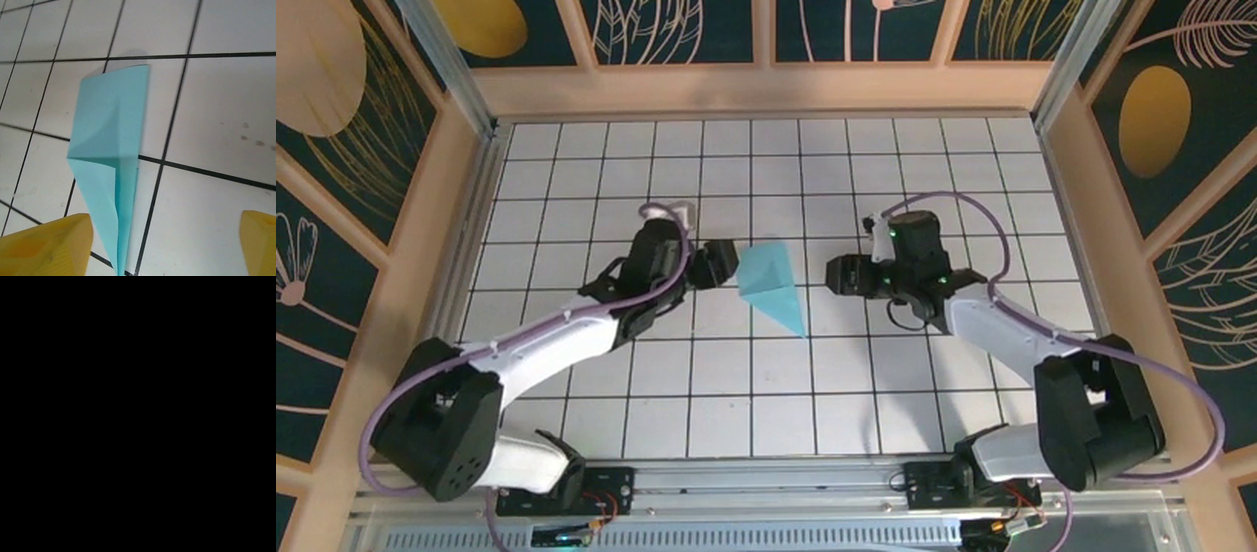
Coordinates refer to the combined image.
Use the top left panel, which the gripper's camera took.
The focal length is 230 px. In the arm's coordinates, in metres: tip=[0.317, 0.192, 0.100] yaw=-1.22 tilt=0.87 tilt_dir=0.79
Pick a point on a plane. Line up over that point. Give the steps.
Plane: at (109, 132)
Spot straight below the gripper: (218, 216)
Error right in the picture ≈ -0.104 m
Error up in the picture ≈ 0.083 m
Picture right, in the arm's axes = (cos(yaw), sin(yaw)) = (cos(-1.22), sin(-1.22)) = (0.344, -0.939)
Picture up, in the arm's axes = (-sin(yaw), cos(yaw)) = (0.939, 0.344)
Move = error right × picture right + error up × picture up = -0.104 × (0.344, -0.939) + 0.083 × (0.939, 0.344) = (0.042, 0.126) m
Goal = tip + move = (0.317, 0.192) + (0.042, 0.126) = (0.359, 0.318) m
Length of the move = √(0.042² + 0.126²) = 0.133 m
Lined up before moving (within 0.02 m)? 0.133 ≥ 0.02, so no
